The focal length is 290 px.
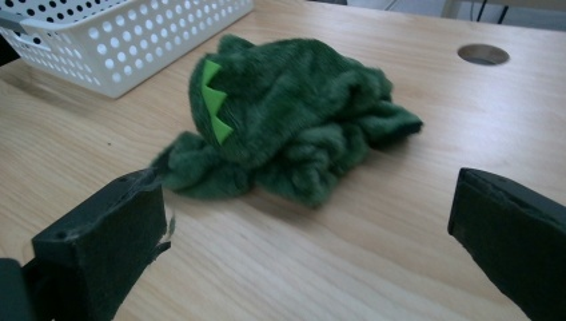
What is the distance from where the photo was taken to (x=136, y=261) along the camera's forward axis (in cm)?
7.2

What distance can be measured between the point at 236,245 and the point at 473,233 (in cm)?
13.8

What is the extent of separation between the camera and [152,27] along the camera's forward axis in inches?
12.41

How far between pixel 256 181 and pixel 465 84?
22.9cm

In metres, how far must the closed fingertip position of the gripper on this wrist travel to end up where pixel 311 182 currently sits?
0.070

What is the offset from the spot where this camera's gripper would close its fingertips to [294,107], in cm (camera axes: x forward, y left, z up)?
(6.7, 0.2, 3.9)

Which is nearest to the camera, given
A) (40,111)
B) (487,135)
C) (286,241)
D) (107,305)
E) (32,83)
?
(107,305)

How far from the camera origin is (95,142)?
0.268 metres

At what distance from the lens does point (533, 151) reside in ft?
0.711

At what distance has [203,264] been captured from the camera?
178 mm

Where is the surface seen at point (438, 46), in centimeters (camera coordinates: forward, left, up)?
(33.6, -18.2, 13.3)

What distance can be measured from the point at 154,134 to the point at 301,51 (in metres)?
0.162

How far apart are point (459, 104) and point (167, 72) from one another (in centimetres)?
31.3

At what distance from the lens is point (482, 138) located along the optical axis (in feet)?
0.755

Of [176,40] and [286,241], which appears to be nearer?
[286,241]

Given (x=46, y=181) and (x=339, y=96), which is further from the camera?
(x=46, y=181)

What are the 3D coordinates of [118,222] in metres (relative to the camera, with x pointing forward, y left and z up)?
(0.065, 0.037, -0.014)

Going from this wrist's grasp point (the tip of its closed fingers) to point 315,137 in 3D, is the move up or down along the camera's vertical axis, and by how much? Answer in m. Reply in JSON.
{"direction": "up", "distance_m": 0.021}

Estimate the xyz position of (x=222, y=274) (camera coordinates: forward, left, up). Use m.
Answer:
(0.173, 0.036, -0.068)

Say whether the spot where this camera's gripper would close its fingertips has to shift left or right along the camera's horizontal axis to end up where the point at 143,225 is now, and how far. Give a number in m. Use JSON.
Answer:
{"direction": "left", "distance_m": 0.044}

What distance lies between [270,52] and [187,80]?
178mm

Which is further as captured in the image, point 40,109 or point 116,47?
point 40,109

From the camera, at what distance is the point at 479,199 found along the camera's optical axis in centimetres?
7.6

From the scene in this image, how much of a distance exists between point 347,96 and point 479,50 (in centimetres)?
23.7

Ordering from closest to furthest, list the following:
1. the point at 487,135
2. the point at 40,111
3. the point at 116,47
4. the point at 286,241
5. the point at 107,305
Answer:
the point at 107,305 < the point at 286,241 < the point at 487,135 < the point at 116,47 < the point at 40,111

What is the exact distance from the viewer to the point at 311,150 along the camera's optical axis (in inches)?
7.21

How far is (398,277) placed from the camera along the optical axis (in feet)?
0.537
